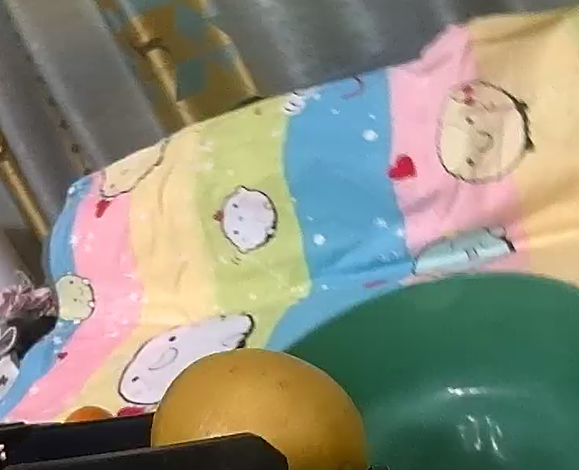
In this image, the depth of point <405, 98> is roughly 19.1 inches.
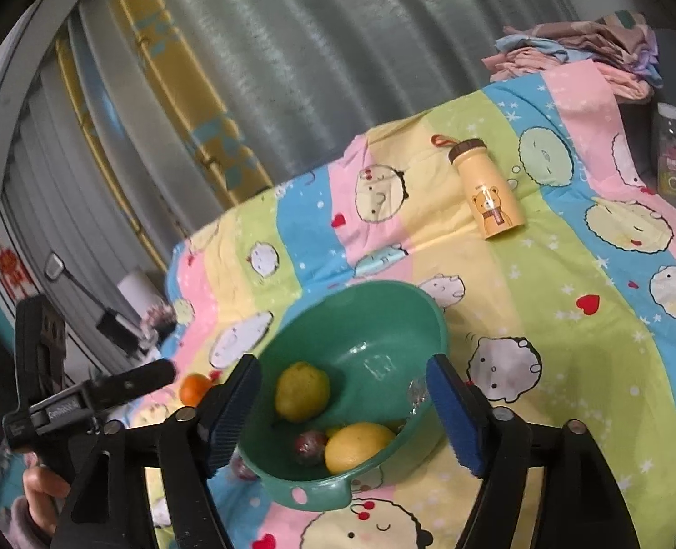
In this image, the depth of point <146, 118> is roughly 33.2 inches.
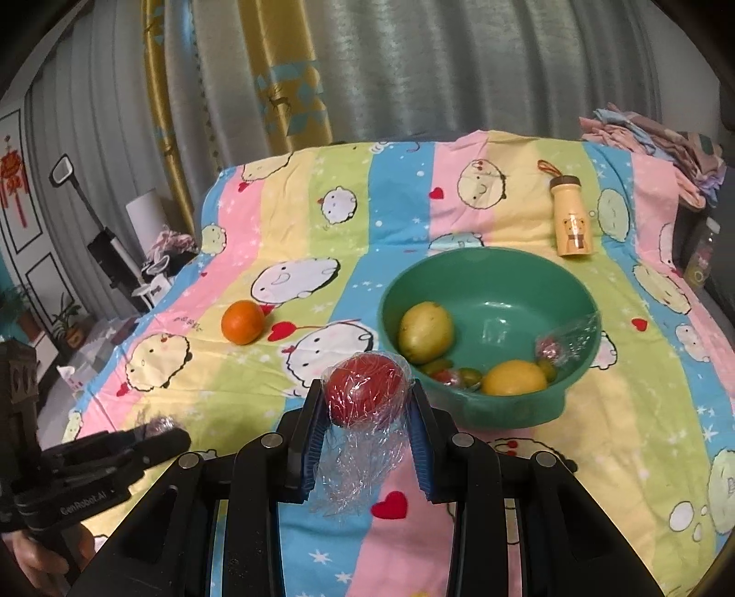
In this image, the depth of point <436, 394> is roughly 7.1 inches.
